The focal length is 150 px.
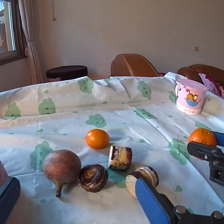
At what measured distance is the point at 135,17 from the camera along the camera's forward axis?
2.126 m

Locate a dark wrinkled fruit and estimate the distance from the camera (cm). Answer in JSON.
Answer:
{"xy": [93, 177], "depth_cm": 16.1}

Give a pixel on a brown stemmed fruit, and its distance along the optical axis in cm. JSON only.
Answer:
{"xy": [62, 168], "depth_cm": 15.3}

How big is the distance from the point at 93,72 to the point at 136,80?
2.107 metres

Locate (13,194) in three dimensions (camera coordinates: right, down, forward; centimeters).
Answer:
(-6.5, 5.5, 7.4)

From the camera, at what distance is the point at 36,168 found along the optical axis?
190 millimetres

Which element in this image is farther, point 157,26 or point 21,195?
point 157,26

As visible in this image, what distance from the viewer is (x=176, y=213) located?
6.4 cm

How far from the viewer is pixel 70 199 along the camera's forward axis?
0.152 m

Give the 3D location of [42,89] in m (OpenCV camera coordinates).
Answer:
(-0.181, -0.065, 0.372)

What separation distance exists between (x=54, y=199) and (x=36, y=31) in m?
2.628

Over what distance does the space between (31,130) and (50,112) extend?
0.083 m

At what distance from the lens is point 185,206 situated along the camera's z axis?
0.151m

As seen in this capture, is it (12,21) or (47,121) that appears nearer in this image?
(47,121)

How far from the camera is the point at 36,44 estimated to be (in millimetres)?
2069

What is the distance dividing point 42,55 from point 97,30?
995 mm

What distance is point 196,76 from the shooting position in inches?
85.33

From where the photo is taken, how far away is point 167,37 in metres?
2.282

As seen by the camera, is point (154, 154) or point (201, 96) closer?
point (154, 154)
